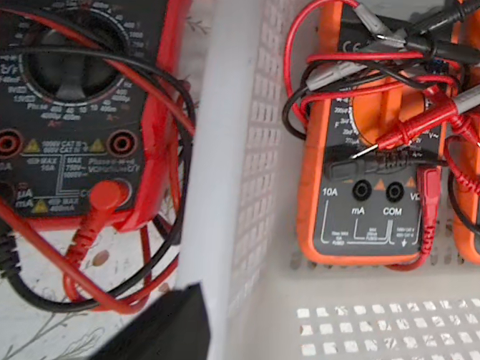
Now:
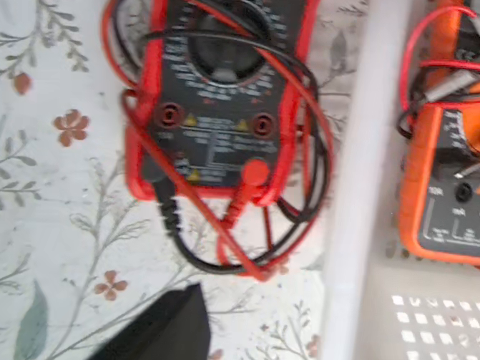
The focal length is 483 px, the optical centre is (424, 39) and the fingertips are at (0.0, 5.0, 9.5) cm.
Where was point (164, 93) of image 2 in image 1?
out of view
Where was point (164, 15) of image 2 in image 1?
out of view
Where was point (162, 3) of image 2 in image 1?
out of view
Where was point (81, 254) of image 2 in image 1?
out of view
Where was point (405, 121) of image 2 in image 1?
[298, 120]
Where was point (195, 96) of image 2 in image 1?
[38, 120]
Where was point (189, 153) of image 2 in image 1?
[34, 183]
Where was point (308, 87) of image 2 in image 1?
[175, 97]
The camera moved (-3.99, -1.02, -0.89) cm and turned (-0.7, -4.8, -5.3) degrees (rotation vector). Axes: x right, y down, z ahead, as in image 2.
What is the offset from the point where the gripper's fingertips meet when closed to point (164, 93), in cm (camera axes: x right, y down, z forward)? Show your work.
Match in image 1: out of view, so can't triangulate
Depth by eye ≈ 21.8 cm
Right of the camera ≈ -11.8 cm
Down from the camera ≈ 2.3 cm
Offset = (right, down, depth) - fingertips = (-11.8, 2.3, 21.8) - (0.0, 5.0, 9.5) = (-11.8, -2.7, 12.3) cm
Would closing now pinch that exact spot? no
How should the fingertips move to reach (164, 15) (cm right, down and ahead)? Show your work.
Match in image 1: out of view, so can't triangulate
Depth by eye ≈ 22.3 cm
Right of the camera = (x - centre x) · depth / focal length = (164 - 424) · 22.3 / 483 = -12.0 cm
Down from the camera = (y - centre y) · depth / focal length = (15 - 39) · 22.3 / 483 = -1.1 cm
Offset = (right, down, depth) - fingertips = (-12.0, -1.1, 22.3) - (0.0, 5.0, 9.5) = (-12.0, -6.1, 12.8) cm
Would closing now pinch that exact spot? no
